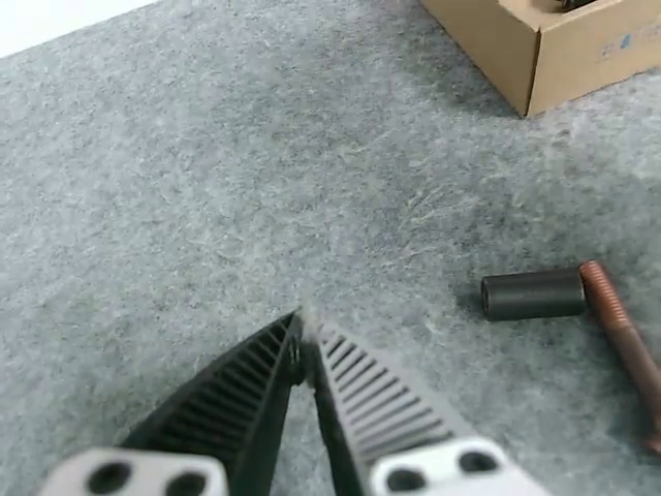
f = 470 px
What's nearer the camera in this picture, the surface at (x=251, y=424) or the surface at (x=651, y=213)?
The surface at (x=251, y=424)

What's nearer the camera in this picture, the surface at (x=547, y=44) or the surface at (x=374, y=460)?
The surface at (x=374, y=460)

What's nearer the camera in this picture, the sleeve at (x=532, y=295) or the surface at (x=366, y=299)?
The sleeve at (x=532, y=295)

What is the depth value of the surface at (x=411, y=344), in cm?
18.6 cm

